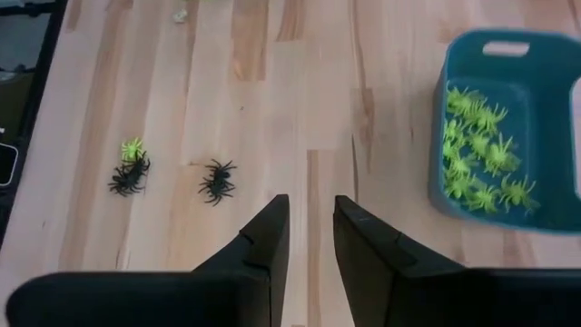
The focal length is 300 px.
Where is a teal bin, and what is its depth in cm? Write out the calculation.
Location: (525, 81)
Edge pixels: (504, 30), (504, 225)
Span in pixels = 225 - 30 = 195 px
Real span ~ 15.6 cm
Depth = focal length * real span / span in pixels = 300 * 15.6 / 195 = 24.0 cm
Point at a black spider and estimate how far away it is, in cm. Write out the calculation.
Location: (216, 185)
Edge pixels: (215, 205), (219, 162)
Span in pixels = sqrt((219 - 215)**2 + (205 - 162)**2) = 43 px
Real span ~ 4.2 cm
Depth = focal length * real span / span in pixels = 300 * 4.2 / 43 = 29.3 cm
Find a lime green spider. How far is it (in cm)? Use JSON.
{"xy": [132, 150], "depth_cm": 30.9}
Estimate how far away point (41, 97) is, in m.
0.350
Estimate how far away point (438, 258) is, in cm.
6.3
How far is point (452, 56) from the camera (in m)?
0.250
